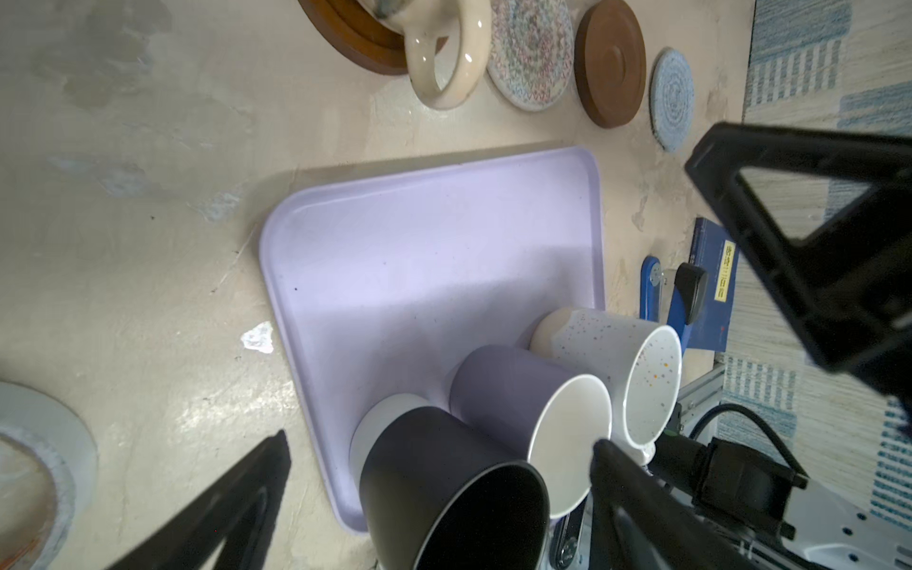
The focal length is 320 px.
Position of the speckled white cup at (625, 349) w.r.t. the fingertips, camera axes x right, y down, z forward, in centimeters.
(13.5, -0.1, 13.9)
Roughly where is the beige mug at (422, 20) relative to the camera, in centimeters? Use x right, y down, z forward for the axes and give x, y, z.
(-0.9, -11.5, 15.3)
